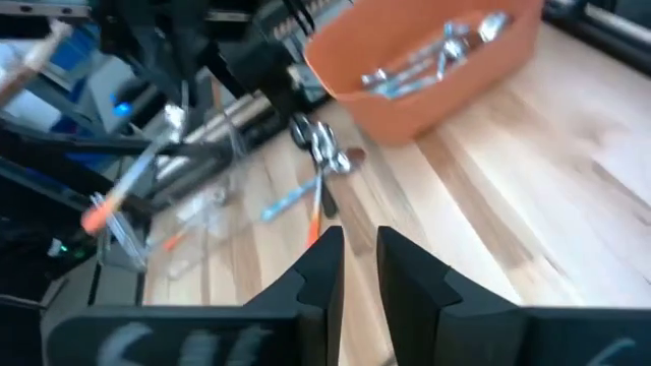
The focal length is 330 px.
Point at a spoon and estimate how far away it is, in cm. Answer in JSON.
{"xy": [344, 164], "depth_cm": 47.4}
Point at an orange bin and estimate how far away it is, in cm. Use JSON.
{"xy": [378, 32], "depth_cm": 49.8}
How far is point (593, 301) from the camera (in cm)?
26.7
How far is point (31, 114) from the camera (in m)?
2.15
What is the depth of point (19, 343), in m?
2.00
